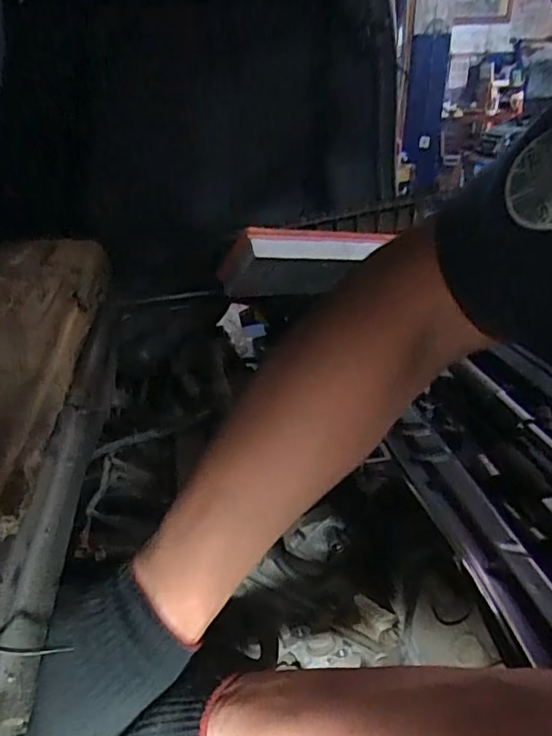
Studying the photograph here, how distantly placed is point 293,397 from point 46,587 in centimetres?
19.9

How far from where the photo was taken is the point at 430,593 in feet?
1.640

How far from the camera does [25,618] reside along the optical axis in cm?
29.2

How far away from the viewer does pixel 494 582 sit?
0.980ft

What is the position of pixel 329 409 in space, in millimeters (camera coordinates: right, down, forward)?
(29, 25, 297)

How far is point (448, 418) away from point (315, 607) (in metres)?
0.206

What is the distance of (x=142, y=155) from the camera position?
0.690m

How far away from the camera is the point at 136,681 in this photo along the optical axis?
11.47 inches

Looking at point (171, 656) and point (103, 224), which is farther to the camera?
point (103, 224)

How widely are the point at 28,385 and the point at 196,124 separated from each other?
18.70 inches

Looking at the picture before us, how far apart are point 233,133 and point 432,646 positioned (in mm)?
689

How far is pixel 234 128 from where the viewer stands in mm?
781

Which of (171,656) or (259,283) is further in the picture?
(259,283)

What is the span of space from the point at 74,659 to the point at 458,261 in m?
0.308

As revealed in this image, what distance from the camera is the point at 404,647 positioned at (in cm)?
47.8

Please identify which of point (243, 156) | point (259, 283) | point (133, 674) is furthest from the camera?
point (243, 156)

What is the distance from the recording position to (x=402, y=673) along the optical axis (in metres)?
0.239

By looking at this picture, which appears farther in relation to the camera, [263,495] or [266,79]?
[266,79]

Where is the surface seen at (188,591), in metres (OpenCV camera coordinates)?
(-0.052, 0.134, 0.302)

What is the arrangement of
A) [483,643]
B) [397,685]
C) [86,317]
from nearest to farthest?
1. [397,685]
2. [483,643]
3. [86,317]

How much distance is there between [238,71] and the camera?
2.162ft

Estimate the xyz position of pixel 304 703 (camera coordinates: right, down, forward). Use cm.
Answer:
(1.4, 16.7, 24.5)

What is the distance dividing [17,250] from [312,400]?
0.587 m
